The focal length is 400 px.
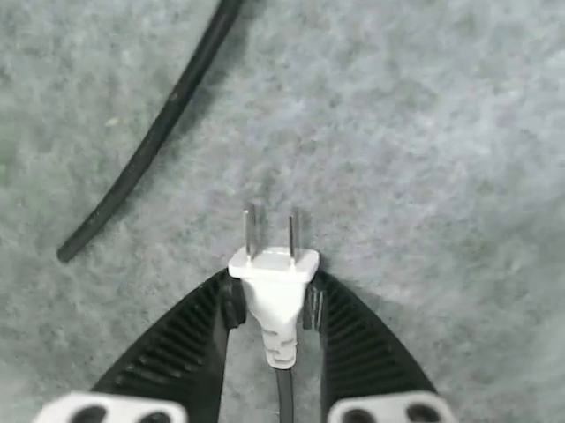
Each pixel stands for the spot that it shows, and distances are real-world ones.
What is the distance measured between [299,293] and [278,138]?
0.043 m

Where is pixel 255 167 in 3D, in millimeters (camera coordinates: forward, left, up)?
(110, 10, 12)

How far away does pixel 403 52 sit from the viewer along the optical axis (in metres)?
0.093

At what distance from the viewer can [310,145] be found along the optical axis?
10.5 centimetres

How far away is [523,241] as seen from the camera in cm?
10.7

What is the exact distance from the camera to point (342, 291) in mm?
109

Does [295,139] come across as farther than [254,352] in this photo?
No

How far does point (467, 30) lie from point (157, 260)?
0.350 ft

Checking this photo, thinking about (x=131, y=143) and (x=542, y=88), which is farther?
(x=131, y=143)

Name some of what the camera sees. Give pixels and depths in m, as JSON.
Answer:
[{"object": "two-prong plug", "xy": [274, 278], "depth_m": 0.109}]

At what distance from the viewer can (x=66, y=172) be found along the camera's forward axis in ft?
0.395

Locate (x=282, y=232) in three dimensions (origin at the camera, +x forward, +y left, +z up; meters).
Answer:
(0.117, 0.002, -0.006)

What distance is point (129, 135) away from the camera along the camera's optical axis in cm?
11.2

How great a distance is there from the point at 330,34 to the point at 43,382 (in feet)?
0.551

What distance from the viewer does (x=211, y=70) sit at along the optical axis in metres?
0.102

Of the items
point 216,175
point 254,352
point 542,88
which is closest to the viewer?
point 542,88

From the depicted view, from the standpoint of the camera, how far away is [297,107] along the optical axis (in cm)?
10.2

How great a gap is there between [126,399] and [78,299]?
79 millimetres
